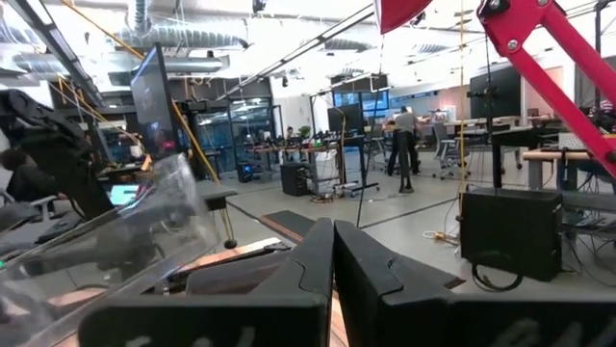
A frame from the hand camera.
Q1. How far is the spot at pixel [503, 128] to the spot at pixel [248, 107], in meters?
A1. 4.133

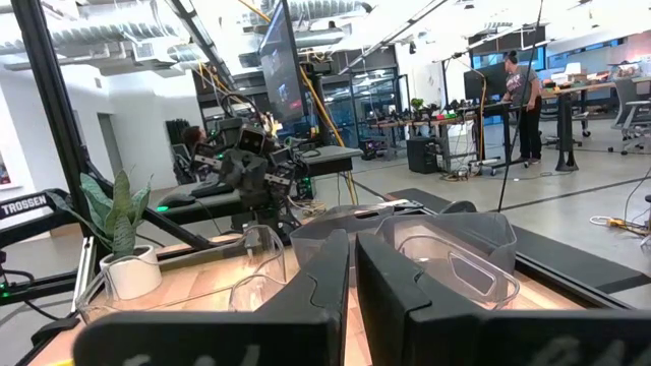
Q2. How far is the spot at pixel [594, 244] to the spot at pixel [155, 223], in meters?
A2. 2.661

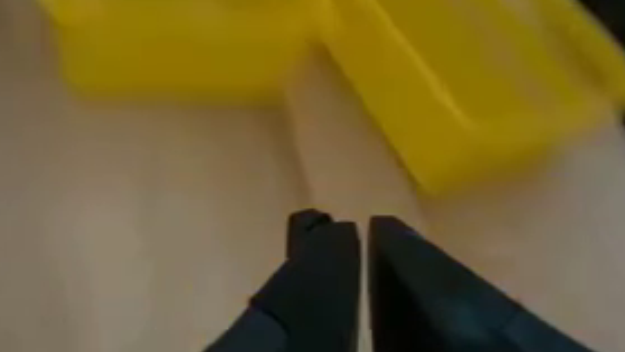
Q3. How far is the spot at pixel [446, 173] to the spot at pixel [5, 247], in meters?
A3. 0.185

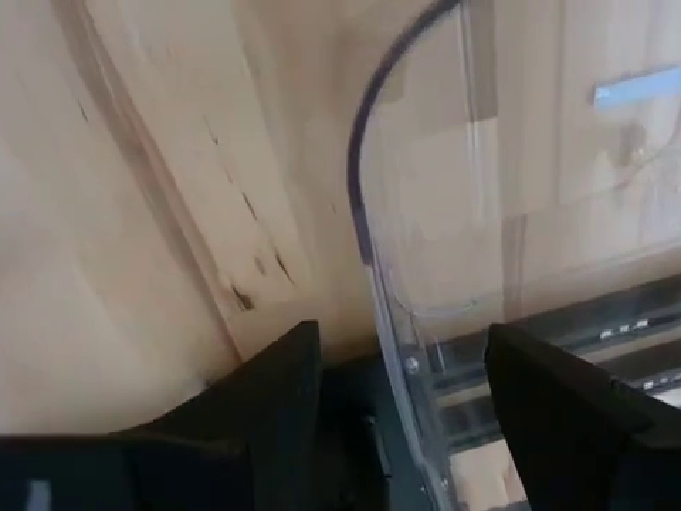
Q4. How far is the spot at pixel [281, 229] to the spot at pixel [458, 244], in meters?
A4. 0.087

